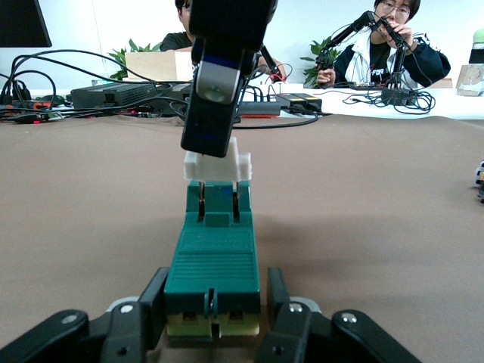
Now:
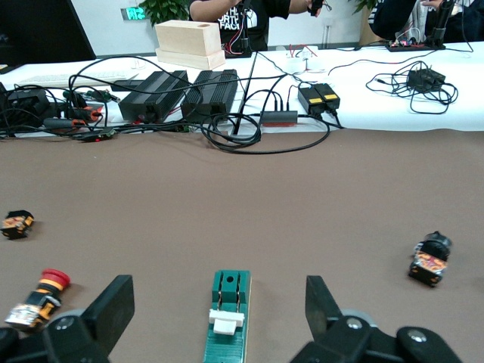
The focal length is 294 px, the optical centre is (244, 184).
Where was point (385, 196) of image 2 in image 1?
[403, 150]
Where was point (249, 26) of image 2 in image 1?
hidden
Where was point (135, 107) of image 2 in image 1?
[91, 96]
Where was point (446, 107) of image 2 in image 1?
[428, 110]
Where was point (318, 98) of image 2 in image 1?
[299, 98]
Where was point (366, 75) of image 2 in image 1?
[340, 97]
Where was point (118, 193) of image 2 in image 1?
[48, 153]
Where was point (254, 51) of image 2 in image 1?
hidden
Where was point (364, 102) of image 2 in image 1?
[345, 108]
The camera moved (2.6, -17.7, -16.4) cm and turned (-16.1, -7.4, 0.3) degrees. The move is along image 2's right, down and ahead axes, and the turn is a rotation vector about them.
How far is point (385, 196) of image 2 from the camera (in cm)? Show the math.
In image 1: (403, 150)
Lens distortion: small
Without the rotation = (403, 150) rotated by (16.1, 7.4, -0.3) degrees = (472, 52)
Parallax in y = 52 − 196 = -144 px
Pixels from centre = 52 − 184 = -132 px
Depth = (focal length × move down − pixels from centre × move ahead) / parallax = (294 × (-17.7) − (-132) × (-16.4)) / (-144) = (-5203.8 − 2164.8) / (-144) = -7368.6 / (-144) = 51.2 cm
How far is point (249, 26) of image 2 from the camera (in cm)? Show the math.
In image 1: hidden, so can't triangulate
Depth by eye ≈ 157.4 cm
